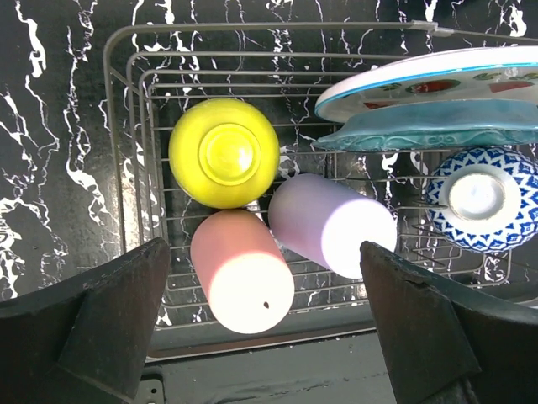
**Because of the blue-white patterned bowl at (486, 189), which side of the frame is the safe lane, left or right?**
Left

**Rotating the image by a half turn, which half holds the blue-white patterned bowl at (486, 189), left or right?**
Left

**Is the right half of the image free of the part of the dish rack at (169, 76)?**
Yes

